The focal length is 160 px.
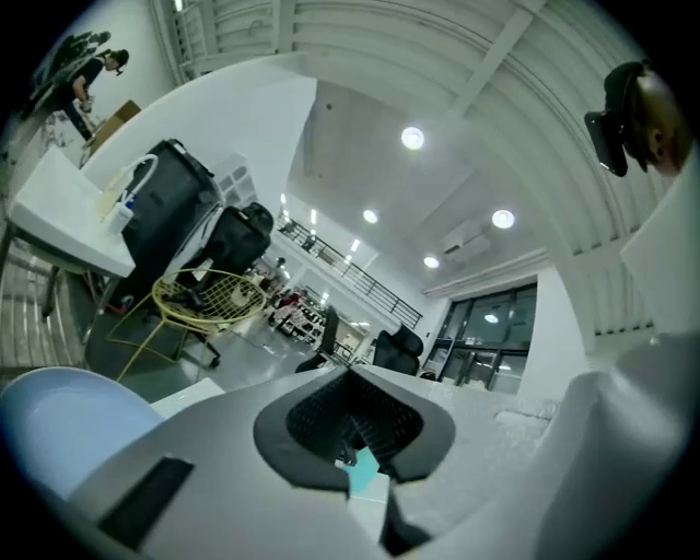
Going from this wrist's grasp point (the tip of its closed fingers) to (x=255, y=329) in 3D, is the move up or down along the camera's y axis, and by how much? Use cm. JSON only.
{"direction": "down", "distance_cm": 90.0}

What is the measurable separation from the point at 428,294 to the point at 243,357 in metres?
6.940

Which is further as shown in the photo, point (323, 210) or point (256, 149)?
point (323, 210)

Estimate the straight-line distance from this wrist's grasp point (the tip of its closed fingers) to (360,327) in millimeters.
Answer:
6205

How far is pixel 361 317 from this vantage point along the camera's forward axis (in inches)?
247.63

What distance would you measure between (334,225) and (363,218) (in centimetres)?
132.7

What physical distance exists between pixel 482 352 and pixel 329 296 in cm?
530.6

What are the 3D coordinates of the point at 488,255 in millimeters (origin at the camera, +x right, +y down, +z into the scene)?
(4496, -847, 4372)

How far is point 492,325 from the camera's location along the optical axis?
3.750 metres

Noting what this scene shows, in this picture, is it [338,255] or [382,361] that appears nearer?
[382,361]

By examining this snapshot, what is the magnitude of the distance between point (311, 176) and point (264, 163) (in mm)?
4952

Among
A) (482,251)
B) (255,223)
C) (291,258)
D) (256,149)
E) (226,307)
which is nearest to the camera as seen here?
(226,307)

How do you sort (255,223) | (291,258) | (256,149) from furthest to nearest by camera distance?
1. (291,258)
2. (256,149)
3. (255,223)

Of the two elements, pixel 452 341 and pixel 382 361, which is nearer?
pixel 382 361

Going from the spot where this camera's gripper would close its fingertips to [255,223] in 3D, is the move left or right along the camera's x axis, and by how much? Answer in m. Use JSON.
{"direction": "left", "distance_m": 0.616}

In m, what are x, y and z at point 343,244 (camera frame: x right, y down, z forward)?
(-0.207, -1.596, 6.975)

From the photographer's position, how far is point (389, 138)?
381.5 centimetres

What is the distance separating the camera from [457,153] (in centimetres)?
315.8

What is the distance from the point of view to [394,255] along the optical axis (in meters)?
7.261

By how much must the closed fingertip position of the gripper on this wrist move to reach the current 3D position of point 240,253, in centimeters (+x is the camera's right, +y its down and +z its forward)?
(-71.2, -23.8, 84.2)

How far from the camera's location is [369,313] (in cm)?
628.9

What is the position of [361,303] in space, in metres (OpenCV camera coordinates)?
(0.485, 0.843, 6.268)

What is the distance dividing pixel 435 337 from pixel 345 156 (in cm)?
724.9

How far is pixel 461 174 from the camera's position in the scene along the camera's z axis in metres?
3.530

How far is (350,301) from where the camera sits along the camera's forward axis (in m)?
6.331

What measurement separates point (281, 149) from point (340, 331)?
5.630m

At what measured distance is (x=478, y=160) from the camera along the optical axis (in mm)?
2957
